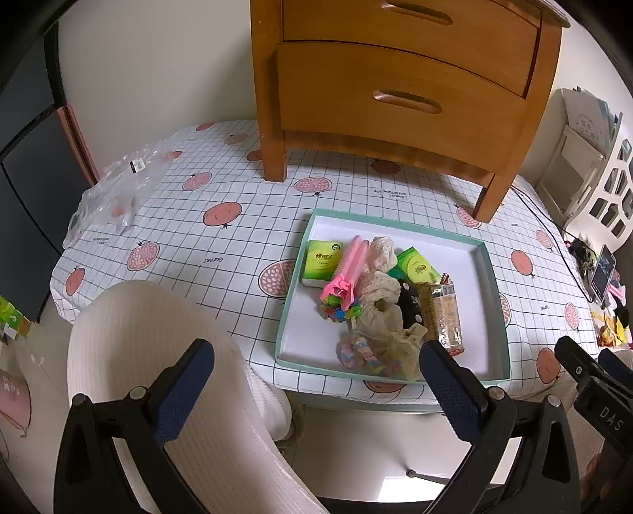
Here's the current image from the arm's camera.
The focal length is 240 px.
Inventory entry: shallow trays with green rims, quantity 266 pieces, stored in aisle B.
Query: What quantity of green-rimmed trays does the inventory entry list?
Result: 266 pieces
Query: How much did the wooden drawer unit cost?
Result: The photo doesn't show what the wooden drawer unit cost, so I can't tell.
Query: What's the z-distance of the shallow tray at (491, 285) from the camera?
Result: I'd say 0.318 metres.
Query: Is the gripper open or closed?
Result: Open
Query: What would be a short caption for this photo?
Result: Assorted small items in a tray on a patterned tablecloth
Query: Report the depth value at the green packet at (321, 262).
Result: The camera is 0.323 metres from the green packet at (321, 262).
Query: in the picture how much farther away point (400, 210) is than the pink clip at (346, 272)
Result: I'd say 0.164 metres.
